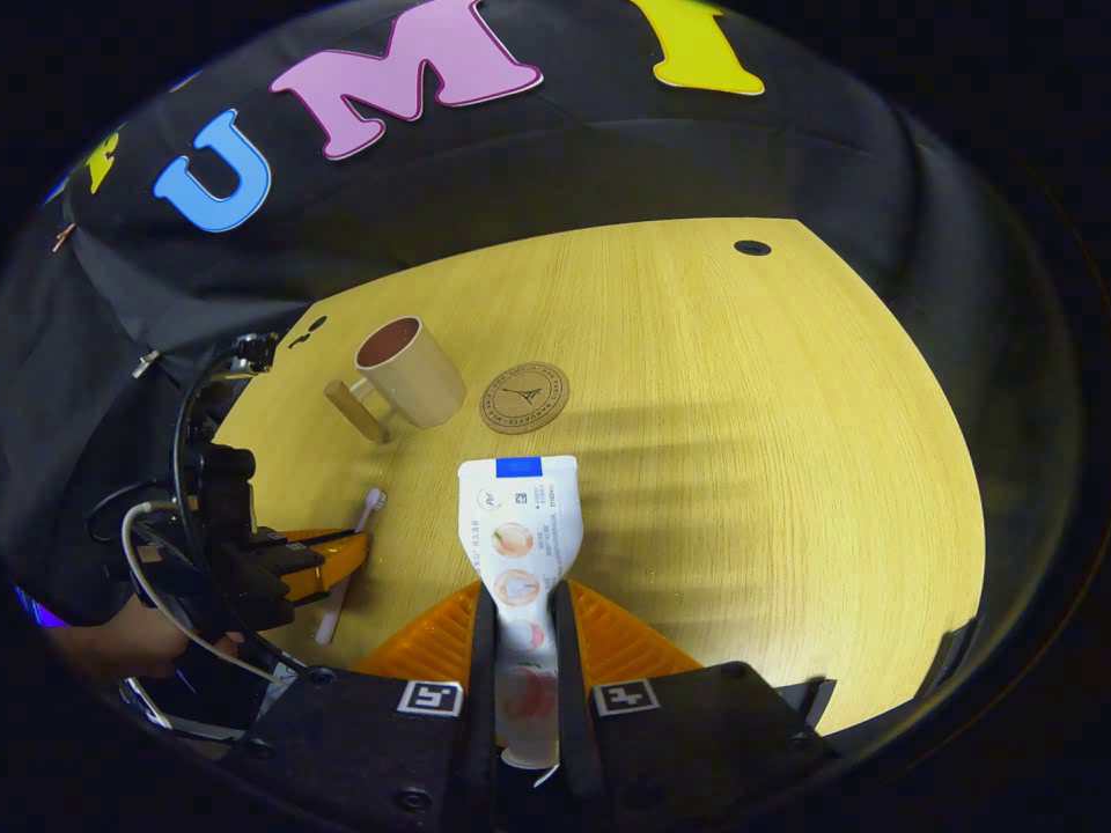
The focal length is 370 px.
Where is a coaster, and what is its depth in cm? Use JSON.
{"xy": [524, 398], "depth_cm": 36.5}
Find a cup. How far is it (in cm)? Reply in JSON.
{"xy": [410, 369], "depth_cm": 33.9}
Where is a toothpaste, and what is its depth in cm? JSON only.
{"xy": [521, 531], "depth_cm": 13.4}
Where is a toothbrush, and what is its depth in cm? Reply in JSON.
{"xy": [335, 610], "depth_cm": 28.1}
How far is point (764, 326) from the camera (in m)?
0.30
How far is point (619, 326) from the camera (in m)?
0.39
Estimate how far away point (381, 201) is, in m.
0.56
